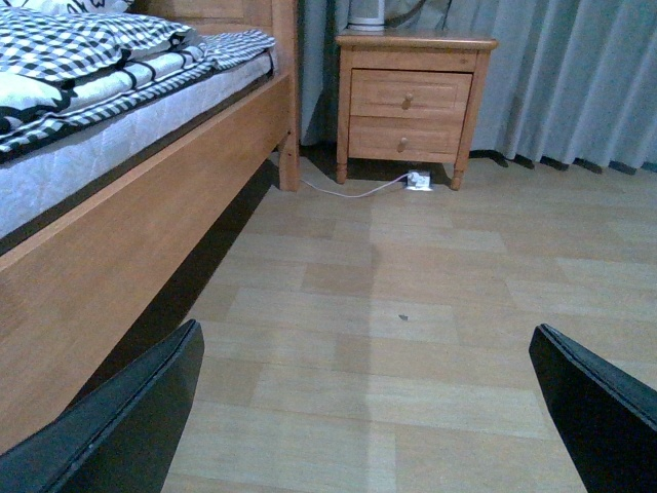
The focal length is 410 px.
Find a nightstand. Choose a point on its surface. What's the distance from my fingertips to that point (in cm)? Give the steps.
Where the fingertips would meet: pixel (364, 338), depth ≈ 10.2 cm
Nightstand: pixel (412, 84), depth ≈ 129.3 cm
Forward = object depth − fingertip depth = 129.3 − 10.2 = 119.1 cm
Right of the fingertips ≈ 25.7 cm
Down from the fingertips ≈ -55.2 cm
Total distance = √(forward² + right² + down²) = √(119.1² + 25.7² + (-55.2)²) = 133.8 cm
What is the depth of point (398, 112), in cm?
134.0
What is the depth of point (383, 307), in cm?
90.9
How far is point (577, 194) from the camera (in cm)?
146.0
